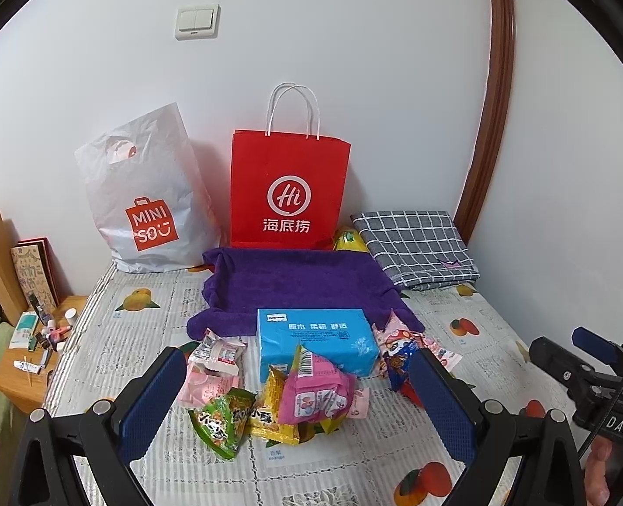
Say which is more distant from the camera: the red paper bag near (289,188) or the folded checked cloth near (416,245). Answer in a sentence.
I'd go with the folded checked cloth.
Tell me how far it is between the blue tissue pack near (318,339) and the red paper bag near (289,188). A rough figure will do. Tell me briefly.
30 centimetres or so.
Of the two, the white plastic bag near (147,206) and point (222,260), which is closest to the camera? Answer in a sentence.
Pretty sure it's the white plastic bag near (147,206).
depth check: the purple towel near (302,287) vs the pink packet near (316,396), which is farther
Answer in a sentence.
The purple towel is deeper.
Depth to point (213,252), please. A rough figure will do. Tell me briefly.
About 51 centimetres from the camera.
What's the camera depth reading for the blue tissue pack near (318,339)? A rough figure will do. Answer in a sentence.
The depth is 32 centimetres.
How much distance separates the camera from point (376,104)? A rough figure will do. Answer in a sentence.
Its depth is about 56 centimetres.
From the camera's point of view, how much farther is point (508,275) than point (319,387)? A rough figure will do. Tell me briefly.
Something like 38 centimetres.
